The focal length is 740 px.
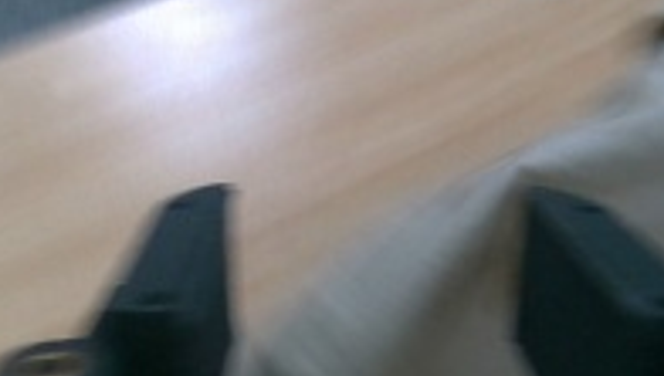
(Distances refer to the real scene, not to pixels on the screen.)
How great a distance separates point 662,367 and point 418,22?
12.08 inches

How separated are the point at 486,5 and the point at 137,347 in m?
0.328

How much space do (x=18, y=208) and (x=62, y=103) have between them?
6.1 centimetres

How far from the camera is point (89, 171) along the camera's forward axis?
1.005 feet

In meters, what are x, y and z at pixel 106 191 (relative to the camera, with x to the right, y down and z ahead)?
(-0.092, 0.001, 0.299)

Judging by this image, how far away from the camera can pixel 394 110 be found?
32.5 centimetres

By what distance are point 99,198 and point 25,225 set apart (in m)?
0.031

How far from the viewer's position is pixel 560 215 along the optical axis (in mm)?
96

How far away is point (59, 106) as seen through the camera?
0.332 meters

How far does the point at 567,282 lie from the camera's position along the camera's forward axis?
0.089m

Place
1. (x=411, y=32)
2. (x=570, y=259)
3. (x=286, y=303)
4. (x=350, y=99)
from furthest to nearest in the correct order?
(x=411, y=32) → (x=350, y=99) → (x=286, y=303) → (x=570, y=259)

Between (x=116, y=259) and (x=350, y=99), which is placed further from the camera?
(x=350, y=99)

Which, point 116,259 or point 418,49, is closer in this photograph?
point 116,259

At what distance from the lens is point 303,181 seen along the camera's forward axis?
0.299 metres

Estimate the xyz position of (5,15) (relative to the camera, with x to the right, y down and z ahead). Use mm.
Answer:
(-654, -346, 1457)

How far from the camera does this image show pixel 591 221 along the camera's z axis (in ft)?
0.308

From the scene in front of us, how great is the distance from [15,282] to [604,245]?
0.784 feet

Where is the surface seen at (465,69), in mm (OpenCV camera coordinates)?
(61, -54, 340)

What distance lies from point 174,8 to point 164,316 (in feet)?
1.066

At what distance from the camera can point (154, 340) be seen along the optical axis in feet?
0.246

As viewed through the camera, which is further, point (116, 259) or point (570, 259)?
point (116, 259)

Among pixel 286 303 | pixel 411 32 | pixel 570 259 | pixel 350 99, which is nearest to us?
pixel 570 259

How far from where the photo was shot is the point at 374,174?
0.988 feet
